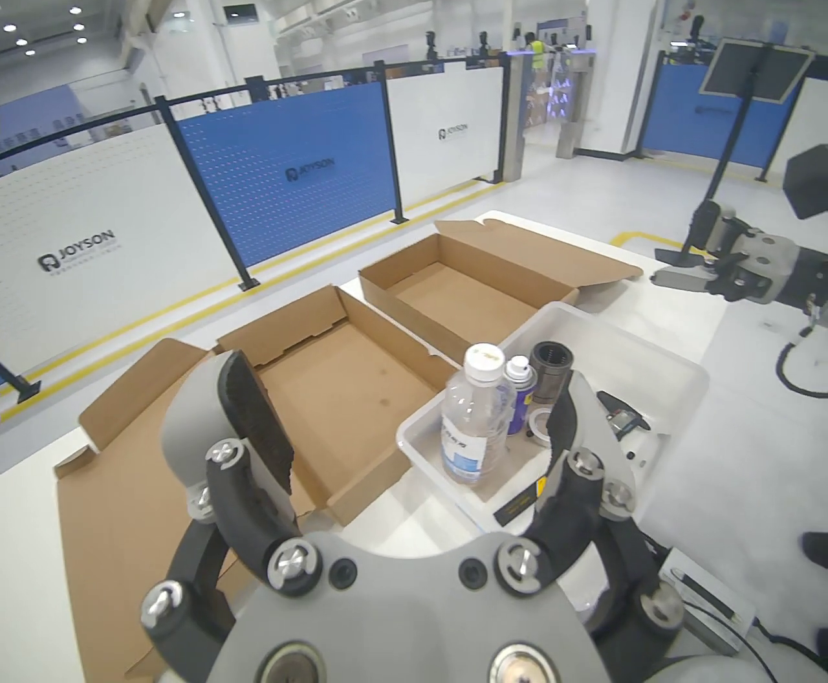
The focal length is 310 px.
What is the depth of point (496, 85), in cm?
276.7
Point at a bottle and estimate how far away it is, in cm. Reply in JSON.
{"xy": [473, 421], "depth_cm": 25.9}
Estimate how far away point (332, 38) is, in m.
2.58
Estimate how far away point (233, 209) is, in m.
2.02
